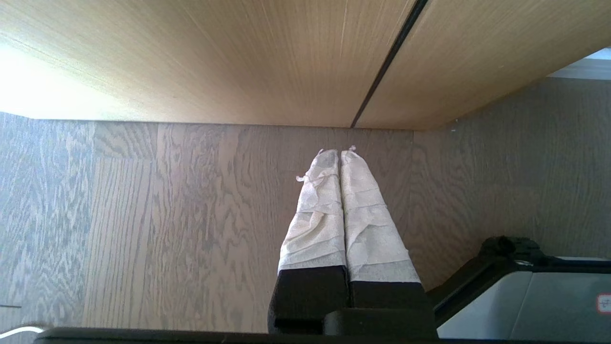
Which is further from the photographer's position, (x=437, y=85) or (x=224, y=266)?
(x=224, y=266)

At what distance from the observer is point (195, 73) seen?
1.064ft

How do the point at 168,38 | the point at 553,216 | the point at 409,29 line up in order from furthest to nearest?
the point at 553,216
the point at 168,38
the point at 409,29

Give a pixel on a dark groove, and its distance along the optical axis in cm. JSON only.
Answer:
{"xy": [382, 67], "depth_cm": 29.3}

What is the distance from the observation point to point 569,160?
1.978 ft

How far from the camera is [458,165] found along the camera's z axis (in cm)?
61.1

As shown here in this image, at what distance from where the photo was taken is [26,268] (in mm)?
634

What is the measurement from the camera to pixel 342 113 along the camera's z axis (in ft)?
1.628

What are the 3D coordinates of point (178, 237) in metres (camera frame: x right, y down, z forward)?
(-0.260, 0.124, 0.624)

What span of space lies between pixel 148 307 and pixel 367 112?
0.571 m

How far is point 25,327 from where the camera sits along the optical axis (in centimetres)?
62.9

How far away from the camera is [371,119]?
1.709ft

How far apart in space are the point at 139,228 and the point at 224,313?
245 millimetres

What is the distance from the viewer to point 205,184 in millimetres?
626

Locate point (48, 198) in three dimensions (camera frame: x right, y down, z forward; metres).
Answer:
(-0.538, 0.047, 0.636)

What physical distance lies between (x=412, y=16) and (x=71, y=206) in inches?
28.56

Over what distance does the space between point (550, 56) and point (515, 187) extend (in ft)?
1.406

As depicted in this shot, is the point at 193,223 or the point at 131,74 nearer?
the point at 131,74
